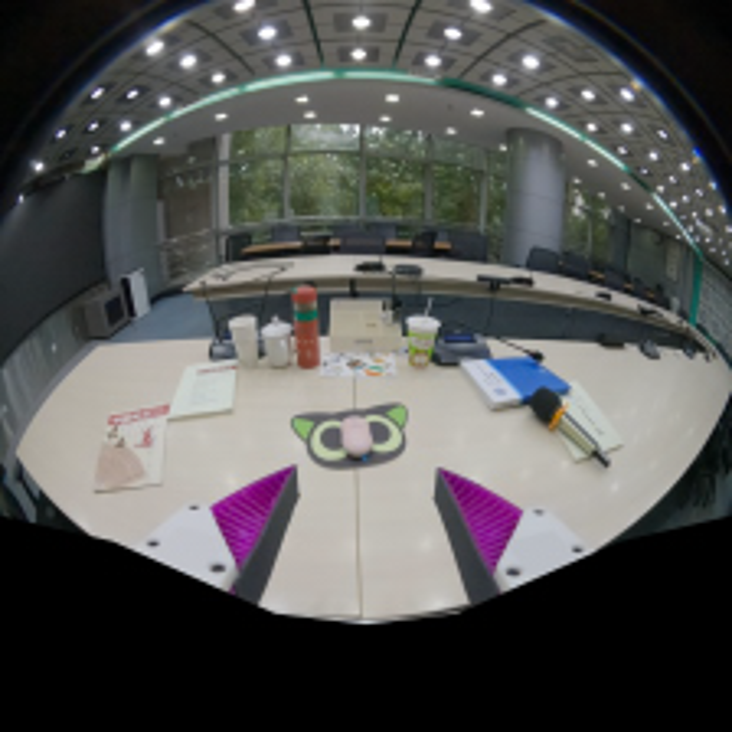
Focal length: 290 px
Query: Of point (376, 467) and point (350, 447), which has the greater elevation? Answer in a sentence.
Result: Of point (376, 467) and point (350, 447), point (350, 447) is higher.
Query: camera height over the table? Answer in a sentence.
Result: The camera is 16.2 inches above the table.
